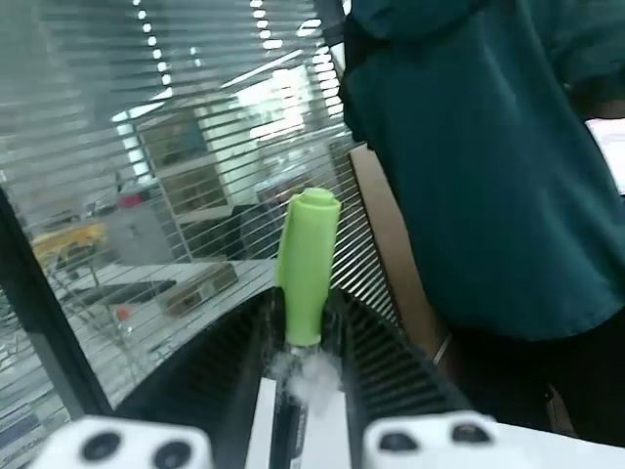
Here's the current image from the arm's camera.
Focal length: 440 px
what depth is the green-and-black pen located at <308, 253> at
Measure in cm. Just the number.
12.8

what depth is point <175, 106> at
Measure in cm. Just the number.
85.7

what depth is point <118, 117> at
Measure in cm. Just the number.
76.8

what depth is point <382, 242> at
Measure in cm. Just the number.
132.4

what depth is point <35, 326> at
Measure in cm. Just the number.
61.1

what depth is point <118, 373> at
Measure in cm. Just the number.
72.0

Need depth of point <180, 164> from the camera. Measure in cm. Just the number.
85.1

